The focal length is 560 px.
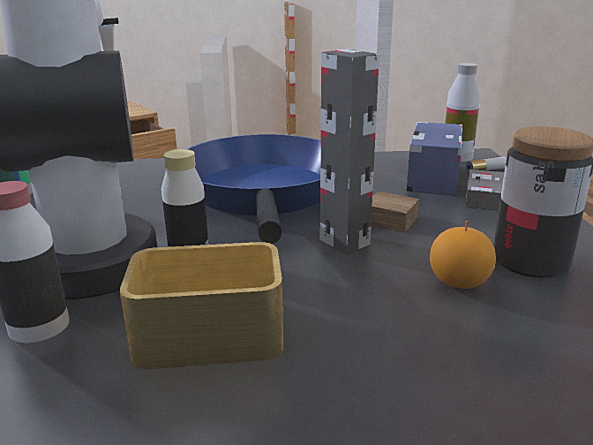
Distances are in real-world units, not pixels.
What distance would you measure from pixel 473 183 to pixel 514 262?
199mm

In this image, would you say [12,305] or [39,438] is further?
[12,305]

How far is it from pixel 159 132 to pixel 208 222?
1.31 metres

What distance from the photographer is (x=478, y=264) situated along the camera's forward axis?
51.8cm

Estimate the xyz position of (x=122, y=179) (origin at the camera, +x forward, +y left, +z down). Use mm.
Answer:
(842, 257, -63)

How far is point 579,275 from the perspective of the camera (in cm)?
57.1

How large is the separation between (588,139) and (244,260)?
343 millimetres

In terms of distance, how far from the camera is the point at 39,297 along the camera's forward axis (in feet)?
1.54

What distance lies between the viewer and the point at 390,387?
42.3 cm

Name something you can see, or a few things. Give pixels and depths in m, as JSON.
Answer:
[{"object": "box", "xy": [348, 147], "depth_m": 0.568}, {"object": "bin", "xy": [205, 313], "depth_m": 0.431}, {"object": "pan", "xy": [260, 170], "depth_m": 0.861}, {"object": "block", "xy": [394, 211], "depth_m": 0.664}]

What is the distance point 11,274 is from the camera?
1.490ft

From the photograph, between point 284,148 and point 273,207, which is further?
point 284,148

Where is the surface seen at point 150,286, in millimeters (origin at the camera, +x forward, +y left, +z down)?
(503, 129, 57)

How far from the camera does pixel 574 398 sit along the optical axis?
40.8 cm

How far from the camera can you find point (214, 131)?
2.68m

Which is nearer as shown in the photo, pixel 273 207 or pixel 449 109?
pixel 273 207

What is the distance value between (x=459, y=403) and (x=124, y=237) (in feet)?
1.19

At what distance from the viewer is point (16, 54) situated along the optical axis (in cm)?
49.5
